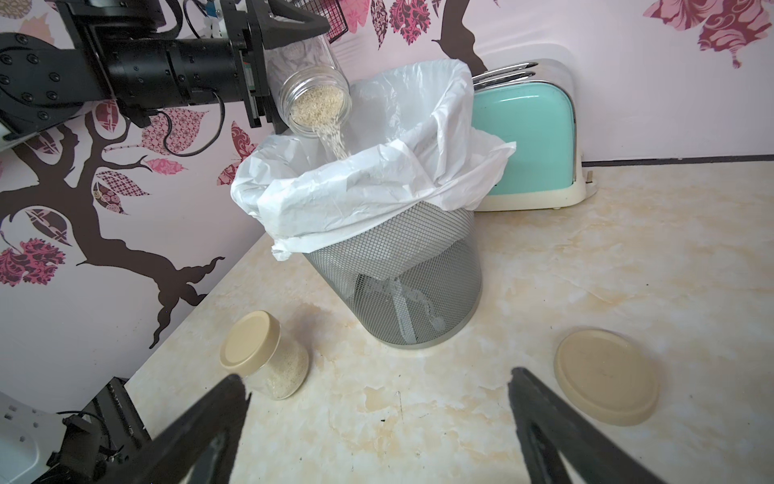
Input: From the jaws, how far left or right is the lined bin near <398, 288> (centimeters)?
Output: Right 2.1 centimeters
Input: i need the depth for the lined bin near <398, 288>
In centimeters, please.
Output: 30.1 centimeters
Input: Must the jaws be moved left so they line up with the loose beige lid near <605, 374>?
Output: No
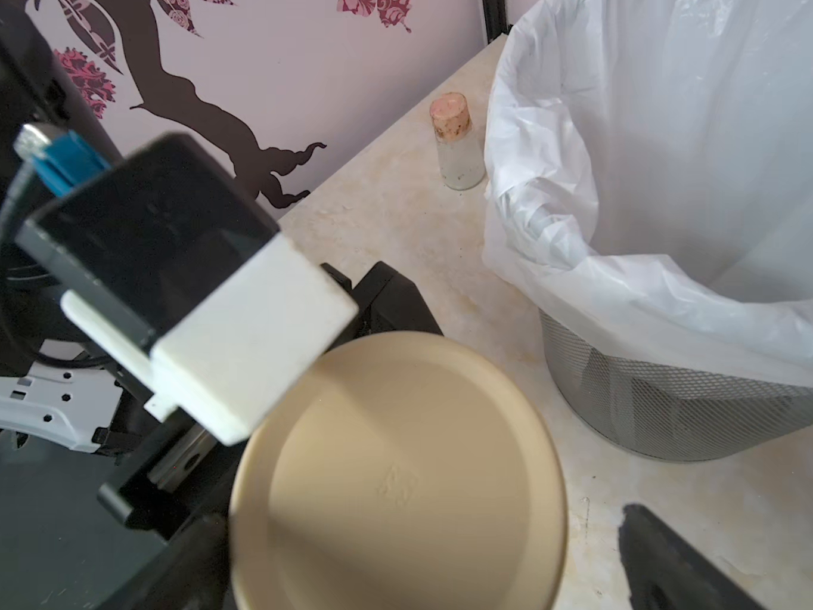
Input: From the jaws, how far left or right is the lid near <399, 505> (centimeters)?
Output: Left 0.6 centimeters
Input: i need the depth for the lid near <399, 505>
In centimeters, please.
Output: 9.2 centimeters
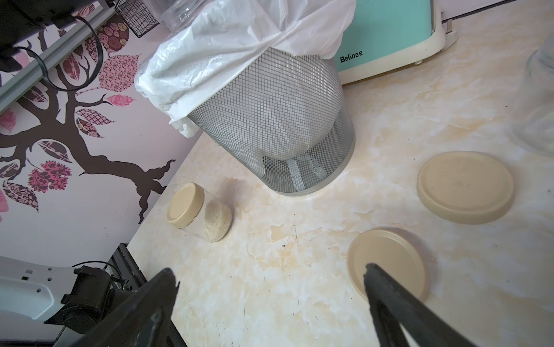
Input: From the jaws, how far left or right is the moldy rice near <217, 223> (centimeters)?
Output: Left 11.1 centimeters
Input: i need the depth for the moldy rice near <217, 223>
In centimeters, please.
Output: 39.8 centimeters
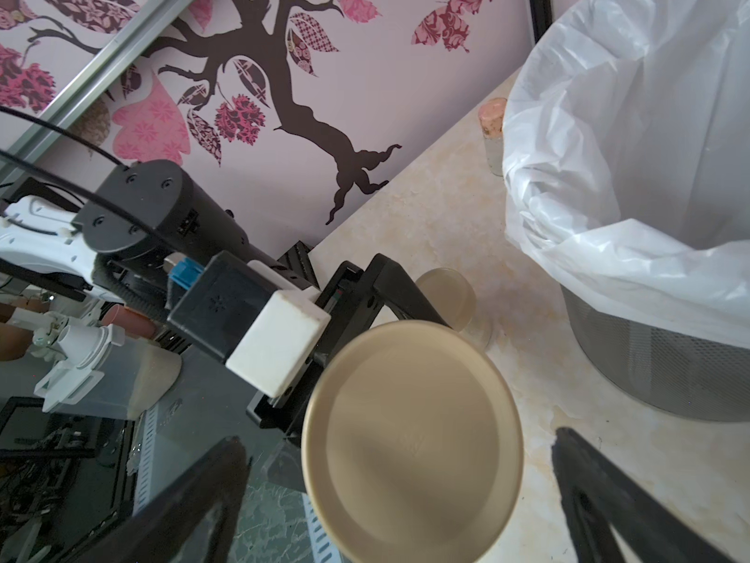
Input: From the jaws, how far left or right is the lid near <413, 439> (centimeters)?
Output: Right 0.4 centimeters
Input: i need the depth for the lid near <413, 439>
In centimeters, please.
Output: 11.5 centimeters
